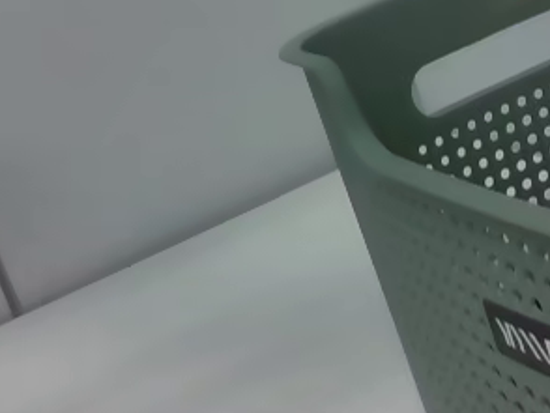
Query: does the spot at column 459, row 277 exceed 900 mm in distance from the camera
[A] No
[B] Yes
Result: A
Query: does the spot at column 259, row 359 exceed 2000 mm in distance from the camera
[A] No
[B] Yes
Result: A
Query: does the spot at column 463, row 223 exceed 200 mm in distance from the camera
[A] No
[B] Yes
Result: B
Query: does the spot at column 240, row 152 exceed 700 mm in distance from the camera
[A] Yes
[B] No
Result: A
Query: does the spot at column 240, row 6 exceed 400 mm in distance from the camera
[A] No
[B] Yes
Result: B
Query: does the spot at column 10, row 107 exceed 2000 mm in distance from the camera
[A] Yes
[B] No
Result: B
